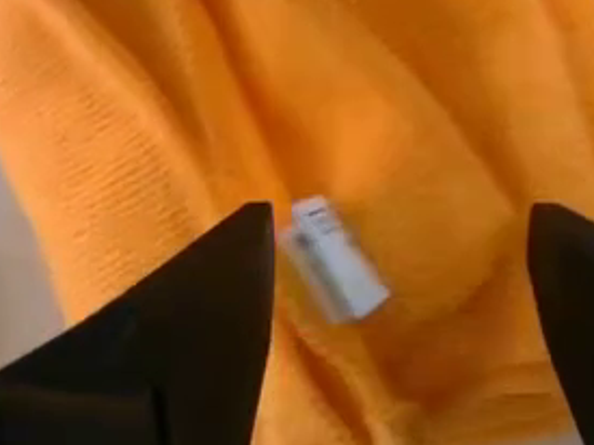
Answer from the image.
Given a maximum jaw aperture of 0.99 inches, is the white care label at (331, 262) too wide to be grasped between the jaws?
No.
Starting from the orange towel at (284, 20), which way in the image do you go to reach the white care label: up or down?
Down.
